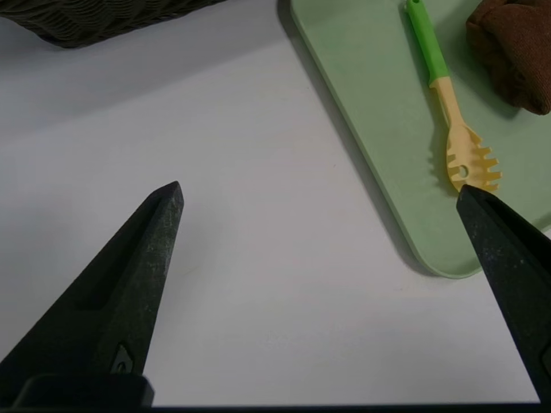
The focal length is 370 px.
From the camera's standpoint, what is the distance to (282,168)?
27.5cm

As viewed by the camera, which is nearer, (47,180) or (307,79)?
(47,180)

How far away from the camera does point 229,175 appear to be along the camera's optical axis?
0.882 feet

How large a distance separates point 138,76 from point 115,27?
3.4 centimetres

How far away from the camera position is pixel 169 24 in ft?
0.932

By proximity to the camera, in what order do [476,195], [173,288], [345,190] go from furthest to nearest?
1. [345,190]
2. [173,288]
3. [476,195]

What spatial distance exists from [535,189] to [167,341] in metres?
0.309

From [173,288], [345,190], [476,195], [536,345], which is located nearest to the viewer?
[536,345]

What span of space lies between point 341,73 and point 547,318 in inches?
9.88

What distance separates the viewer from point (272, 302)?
0.842 ft

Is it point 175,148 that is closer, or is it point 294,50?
point 175,148

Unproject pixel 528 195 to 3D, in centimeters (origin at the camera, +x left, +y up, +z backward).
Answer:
(-20.9, 0.9, -29.4)

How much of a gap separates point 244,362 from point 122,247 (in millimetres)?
182

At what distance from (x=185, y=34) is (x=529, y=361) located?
291mm

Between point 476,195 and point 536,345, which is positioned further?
point 476,195

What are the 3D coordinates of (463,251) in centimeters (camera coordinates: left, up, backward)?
(-14.5, -3.5, -27.8)

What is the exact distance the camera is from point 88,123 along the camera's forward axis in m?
0.264

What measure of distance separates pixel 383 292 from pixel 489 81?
20.4cm

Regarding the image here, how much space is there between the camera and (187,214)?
10.27 inches

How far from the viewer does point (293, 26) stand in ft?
0.975

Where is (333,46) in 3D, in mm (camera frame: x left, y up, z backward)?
(-47, 129, -296)

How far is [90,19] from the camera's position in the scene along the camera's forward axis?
0.236 m

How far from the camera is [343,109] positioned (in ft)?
0.908
